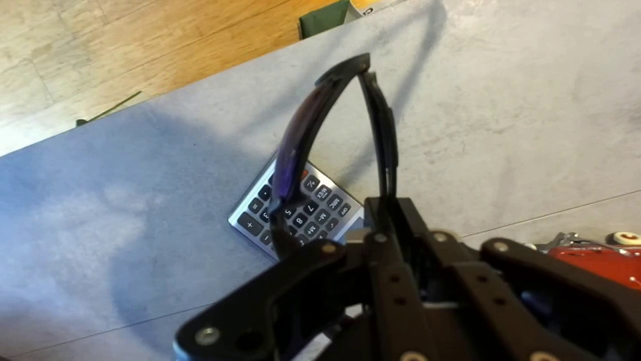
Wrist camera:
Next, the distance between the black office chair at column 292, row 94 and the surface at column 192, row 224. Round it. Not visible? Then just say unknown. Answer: unknown
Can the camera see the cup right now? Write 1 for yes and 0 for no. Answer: 0
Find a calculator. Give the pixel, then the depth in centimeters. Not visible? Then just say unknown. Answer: column 322, row 213, 35 cm
